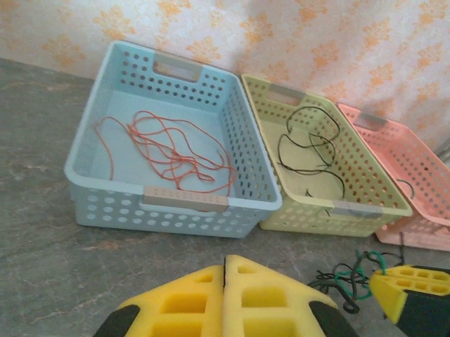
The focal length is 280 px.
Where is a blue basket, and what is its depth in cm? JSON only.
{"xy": [162, 217], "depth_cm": 28.4}
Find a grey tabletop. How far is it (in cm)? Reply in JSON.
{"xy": [42, 246], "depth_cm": 25.8}
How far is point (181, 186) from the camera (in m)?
0.368
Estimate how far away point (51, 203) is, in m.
0.290
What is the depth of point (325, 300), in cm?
6.2
